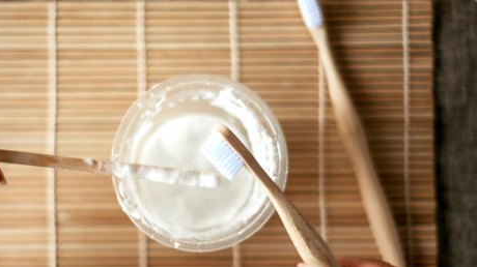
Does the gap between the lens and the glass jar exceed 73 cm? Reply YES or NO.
NO.

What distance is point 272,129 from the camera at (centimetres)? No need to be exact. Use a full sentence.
Looking through the camera, point 272,129 is about 53 cm away.

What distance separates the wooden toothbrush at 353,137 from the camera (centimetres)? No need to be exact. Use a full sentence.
Judging by eye, the wooden toothbrush at 353,137 is 54 cm from the camera.

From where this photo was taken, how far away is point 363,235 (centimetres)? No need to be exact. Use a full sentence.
The z-distance from the camera to point 363,235 is 55 cm.

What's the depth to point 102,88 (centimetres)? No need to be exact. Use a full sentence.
Along the camera's viewing axis, point 102,88 is 55 cm out.

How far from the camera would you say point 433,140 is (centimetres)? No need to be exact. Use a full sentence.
Point 433,140 sits 56 cm from the camera.

